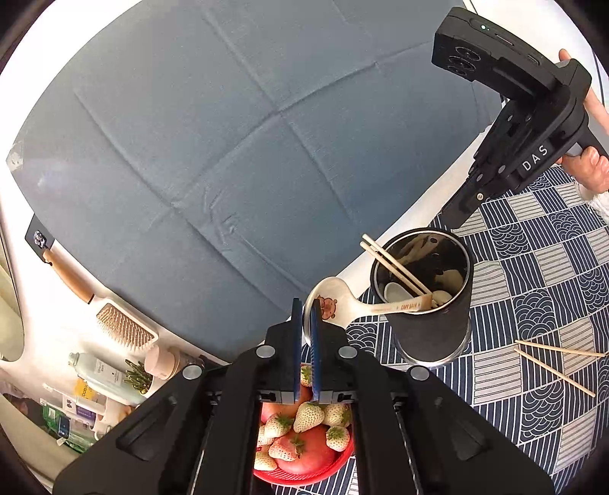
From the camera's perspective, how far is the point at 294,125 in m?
0.297

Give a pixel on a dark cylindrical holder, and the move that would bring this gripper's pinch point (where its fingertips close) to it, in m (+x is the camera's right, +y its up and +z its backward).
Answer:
[430, 336], offset (0.128, -0.054, -0.069)

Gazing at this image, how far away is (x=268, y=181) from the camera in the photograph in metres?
0.320

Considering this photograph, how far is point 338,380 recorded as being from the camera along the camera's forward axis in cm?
7.1

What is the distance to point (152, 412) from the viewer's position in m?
0.044

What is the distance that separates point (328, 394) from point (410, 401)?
2.8cm

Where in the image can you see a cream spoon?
[344, 304]

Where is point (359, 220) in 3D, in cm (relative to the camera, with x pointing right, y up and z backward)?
(10.4, 5.1, -42.2)

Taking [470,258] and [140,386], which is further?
[140,386]

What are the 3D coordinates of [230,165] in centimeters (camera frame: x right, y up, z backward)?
(-9.7, 10.9, -28.8)

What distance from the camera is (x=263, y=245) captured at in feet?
1.185

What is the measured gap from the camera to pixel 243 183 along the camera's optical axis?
0.306 m

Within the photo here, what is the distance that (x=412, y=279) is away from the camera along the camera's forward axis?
9.14 inches

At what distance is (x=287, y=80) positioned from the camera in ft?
0.868

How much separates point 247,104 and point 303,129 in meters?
0.088

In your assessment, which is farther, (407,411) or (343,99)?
(343,99)

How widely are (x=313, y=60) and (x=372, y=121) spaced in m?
0.143

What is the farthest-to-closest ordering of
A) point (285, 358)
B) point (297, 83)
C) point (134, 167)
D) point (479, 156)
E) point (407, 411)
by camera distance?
point (297, 83), point (134, 167), point (479, 156), point (285, 358), point (407, 411)

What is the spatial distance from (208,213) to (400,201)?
1.201 ft
